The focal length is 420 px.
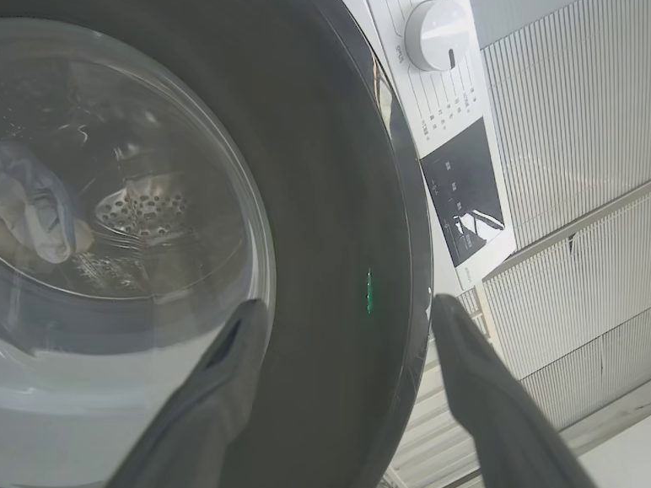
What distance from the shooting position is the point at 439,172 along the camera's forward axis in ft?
1.25

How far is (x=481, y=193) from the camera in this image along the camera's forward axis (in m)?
0.42

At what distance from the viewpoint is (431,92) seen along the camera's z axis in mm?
335

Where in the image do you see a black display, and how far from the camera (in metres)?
[469,203], 0.422 metres

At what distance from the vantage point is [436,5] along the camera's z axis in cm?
29.6

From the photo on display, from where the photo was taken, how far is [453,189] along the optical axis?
0.40 meters

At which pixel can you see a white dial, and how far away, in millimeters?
[439,33], 304 millimeters

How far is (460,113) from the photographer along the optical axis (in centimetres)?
36.0

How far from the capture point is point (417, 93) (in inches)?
13.04
